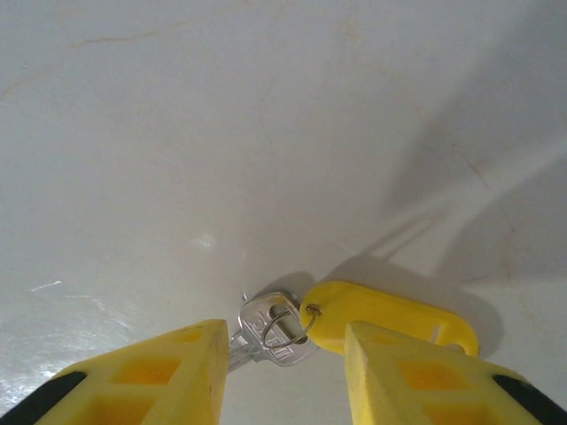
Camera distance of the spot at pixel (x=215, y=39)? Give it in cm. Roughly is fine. about 9 centimeters
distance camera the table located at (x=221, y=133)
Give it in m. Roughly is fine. about 0.10 meters
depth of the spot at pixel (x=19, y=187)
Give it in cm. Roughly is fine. about 12 centimeters
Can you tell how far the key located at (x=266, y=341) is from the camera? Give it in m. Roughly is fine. about 0.11 meters
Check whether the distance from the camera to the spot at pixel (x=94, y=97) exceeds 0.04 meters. yes
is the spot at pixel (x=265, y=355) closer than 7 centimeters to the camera no
